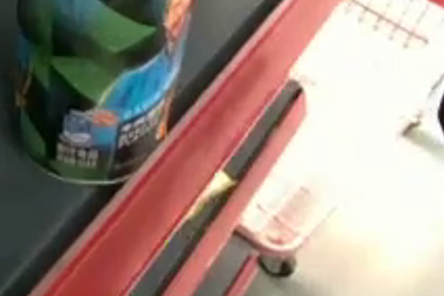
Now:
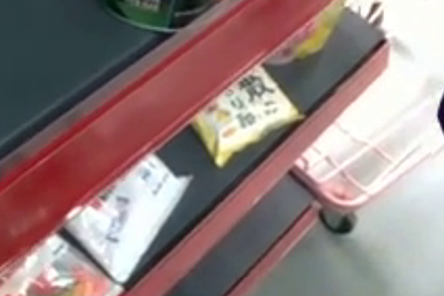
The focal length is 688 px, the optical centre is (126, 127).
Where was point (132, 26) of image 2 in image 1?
[68, 183]
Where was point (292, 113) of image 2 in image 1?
[225, 181]
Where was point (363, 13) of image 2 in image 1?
hidden
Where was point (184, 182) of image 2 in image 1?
hidden
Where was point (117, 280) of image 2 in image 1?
out of view
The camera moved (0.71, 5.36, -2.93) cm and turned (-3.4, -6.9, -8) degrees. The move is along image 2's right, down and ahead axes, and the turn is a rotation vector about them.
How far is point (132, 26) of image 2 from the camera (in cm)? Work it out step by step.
Same point in image 1: (68, 183)
Lens distortion: small
Without the rotation = (68, 183) rotated by (3.4, 6.9, 8) degrees = (146, 139)
Disparity in y = 139 − 26 = 113 px
Pixels from centre = 139 − 127 = 12 px
Depth = (focal length × move down − pixels from centre × move ahead) ÷ disparity = (688 × 5.36 − 12 × (-2.93)) ÷ 113 = (3687.68 − (-35.16)) ÷ 113 = 3722.84 ÷ 113 = 32.9 cm
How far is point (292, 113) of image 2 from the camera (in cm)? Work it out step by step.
Same point in image 1: (225, 181)
Lens distortion: small
Without the rotation = (225, 181) rotated by (3.4, 6.9, 8) degrees = (305, 160)
Disparity in y = 160 − 113 = 47 px
Pixels from centre = 160 − 127 = 33 px
Depth = (focal length × move down − pixels from centre × move ahead) ÷ disparity = (688 × 5.36 − 33 × (-2.93)) ÷ 47 = (3687.68 − (-96.69)) ÷ 47 = 3784.37 ÷ 47 = 80.5 cm
